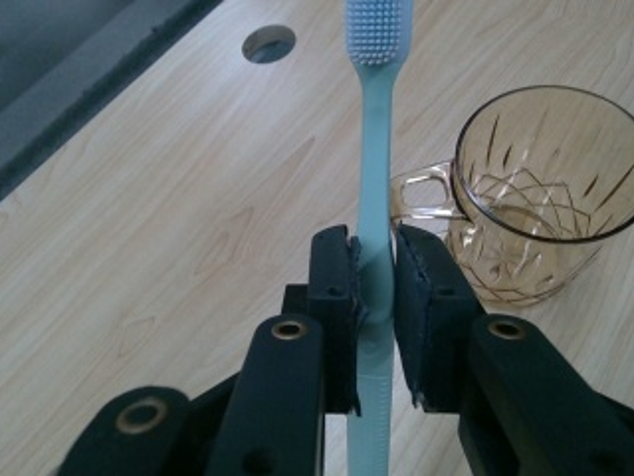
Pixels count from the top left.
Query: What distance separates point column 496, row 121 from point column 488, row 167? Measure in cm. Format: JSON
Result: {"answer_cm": 4.0}
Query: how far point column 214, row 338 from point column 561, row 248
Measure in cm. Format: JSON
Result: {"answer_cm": 20.0}
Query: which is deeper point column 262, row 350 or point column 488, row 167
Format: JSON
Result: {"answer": "point column 488, row 167"}
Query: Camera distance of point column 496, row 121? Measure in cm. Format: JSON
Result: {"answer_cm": 20.2}
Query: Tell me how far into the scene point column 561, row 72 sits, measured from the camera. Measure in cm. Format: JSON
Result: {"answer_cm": 30.8}
